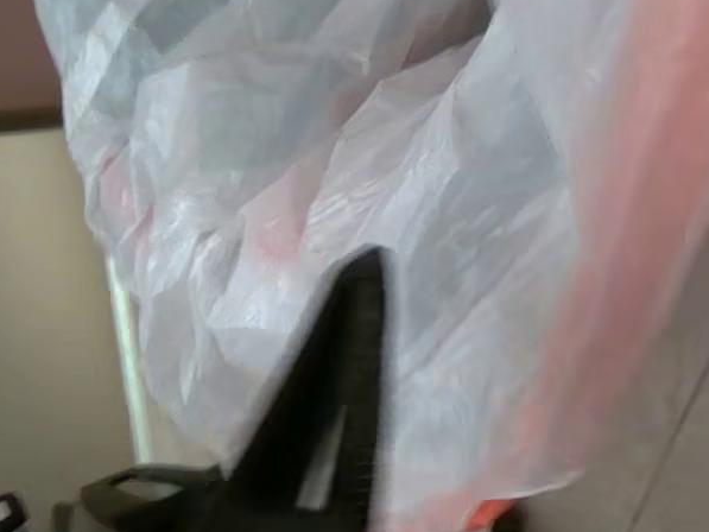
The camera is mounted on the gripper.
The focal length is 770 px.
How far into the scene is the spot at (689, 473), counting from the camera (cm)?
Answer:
42.4 centimeters.
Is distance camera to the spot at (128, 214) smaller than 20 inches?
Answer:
Yes.
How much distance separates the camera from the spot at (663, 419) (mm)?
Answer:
432 millimeters.
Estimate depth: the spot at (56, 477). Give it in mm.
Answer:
1235 millimeters.
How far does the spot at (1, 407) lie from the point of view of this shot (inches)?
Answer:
46.2 inches.
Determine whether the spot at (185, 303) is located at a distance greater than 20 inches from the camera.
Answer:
No.
